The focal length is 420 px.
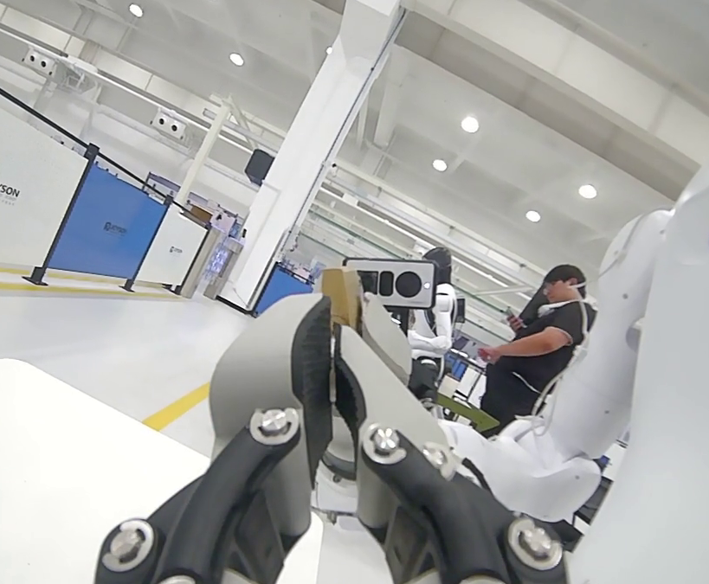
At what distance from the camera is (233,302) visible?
6341mm

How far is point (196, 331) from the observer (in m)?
4.22

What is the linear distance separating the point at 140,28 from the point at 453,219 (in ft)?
22.40

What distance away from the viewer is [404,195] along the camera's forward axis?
839.1 centimetres

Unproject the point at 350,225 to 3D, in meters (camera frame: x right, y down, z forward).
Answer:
(-0.090, -1.286, 8.258)

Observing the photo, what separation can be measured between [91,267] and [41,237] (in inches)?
29.07

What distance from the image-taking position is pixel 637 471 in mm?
246

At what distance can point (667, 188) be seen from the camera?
7320 mm

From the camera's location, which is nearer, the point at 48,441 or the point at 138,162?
the point at 48,441

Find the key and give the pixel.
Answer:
(337,382)

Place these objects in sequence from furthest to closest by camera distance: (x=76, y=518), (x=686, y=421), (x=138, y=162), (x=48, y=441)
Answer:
(x=138, y=162)
(x=48, y=441)
(x=76, y=518)
(x=686, y=421)

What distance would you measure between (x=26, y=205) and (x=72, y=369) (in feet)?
4.64

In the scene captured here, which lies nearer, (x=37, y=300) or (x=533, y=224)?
(x=37, y=300)

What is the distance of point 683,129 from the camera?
6290mm

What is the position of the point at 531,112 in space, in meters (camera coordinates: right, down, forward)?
(2.922, -2.957, 7.080)

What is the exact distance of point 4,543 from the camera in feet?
1.11

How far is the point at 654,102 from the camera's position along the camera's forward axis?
627.1 centimetres

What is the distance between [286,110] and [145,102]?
2.53 meters
